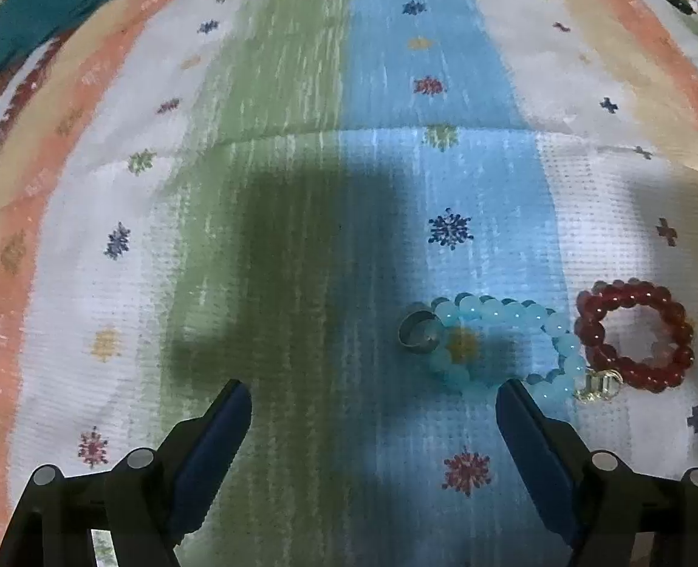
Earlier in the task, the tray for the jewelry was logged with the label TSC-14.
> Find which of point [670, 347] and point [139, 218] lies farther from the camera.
point [139, 218]
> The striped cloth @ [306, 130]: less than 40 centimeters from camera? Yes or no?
yes
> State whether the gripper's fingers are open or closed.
The gripper's fingers are open.
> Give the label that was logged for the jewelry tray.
The jewelry tray was logged with the label TSC-14.
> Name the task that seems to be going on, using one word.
Grasping
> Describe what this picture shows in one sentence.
A gripper's two dark fingers are held over a striped, patterned cloth on which a light blue beaded bracelet, a dark red beaded bracelet and small ring-like items lie.
